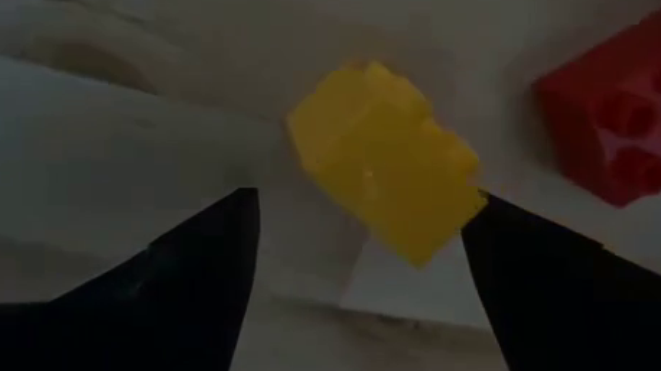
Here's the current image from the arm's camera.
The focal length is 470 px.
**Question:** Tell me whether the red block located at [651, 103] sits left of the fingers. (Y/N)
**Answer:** N

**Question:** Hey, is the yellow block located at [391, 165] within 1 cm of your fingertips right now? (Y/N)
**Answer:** N

